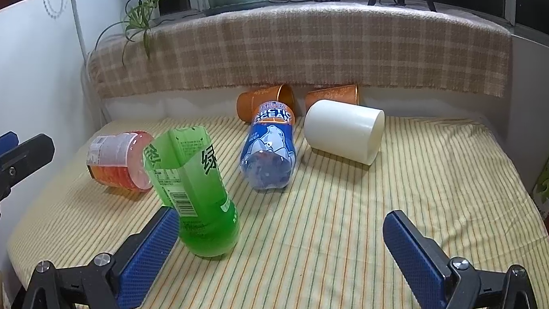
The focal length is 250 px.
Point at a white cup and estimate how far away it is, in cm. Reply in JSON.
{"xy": [343, 131], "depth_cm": 30.3}
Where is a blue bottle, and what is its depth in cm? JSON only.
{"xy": [269, 151], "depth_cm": 27.0}
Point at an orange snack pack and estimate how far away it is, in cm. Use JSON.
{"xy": [122, 159], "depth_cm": 26.7}
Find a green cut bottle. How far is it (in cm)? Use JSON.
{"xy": [193, 191], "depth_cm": 17.7}
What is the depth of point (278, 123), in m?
0.320
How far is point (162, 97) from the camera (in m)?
0.496
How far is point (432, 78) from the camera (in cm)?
36.3
